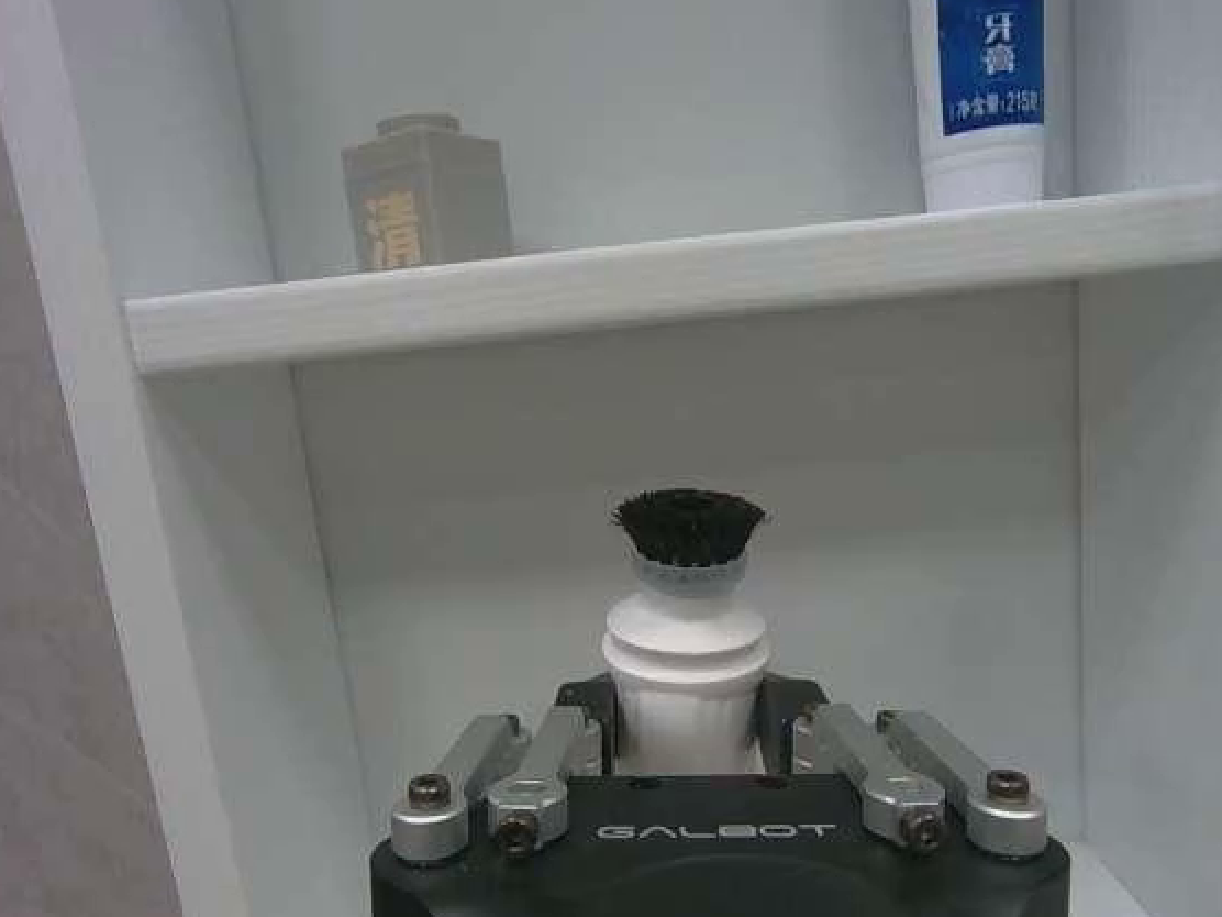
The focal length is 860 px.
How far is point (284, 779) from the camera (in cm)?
25.2
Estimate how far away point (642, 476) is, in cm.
29.0
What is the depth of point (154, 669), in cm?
20.7
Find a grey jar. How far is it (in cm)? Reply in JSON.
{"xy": [425, 190], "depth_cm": 22.6}
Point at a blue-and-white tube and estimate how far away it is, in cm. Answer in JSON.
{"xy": [985, 75], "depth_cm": 22.7}
